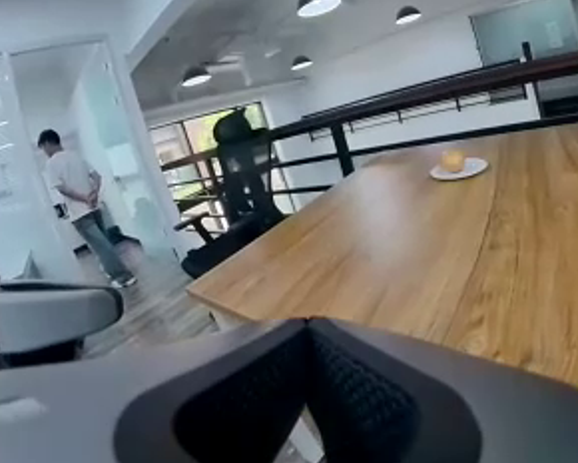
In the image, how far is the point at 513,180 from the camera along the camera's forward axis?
57.2 cm

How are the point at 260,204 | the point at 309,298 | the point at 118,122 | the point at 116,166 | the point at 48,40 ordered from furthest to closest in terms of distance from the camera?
the point at 116,166
the point at 118,122
the point at 48,40
the point at 260,204
the point at 309,298

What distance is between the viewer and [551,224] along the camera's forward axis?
0.395m

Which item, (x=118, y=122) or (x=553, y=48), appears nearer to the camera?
(x=118, y=122)

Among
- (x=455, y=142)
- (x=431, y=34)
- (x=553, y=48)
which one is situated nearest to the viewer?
(x=455, y=142)

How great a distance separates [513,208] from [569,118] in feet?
2.428

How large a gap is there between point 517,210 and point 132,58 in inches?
136.32

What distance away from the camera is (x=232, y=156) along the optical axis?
1765 mm

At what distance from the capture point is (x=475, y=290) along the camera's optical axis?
0.362 meters

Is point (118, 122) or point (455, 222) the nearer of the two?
point (455, 222)

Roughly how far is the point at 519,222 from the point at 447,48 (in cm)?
641.5

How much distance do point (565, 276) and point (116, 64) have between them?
3368mm

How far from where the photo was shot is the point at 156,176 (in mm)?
2827

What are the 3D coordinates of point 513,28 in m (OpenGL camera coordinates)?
(4.282, 3.656, -3.955)

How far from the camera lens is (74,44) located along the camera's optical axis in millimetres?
2115

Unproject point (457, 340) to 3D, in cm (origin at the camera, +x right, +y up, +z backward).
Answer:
(18.6, -12.9, -31.0)

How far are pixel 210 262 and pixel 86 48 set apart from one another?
102.59 inches

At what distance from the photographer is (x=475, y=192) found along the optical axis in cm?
59.4

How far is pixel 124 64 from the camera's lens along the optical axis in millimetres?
2470

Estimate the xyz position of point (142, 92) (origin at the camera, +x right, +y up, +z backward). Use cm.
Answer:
(-294.4, 261.7, -518.6)

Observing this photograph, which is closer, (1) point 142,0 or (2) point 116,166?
(1) point 142,0

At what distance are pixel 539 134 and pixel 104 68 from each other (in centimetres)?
344.3

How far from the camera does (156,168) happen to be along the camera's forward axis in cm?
282.0
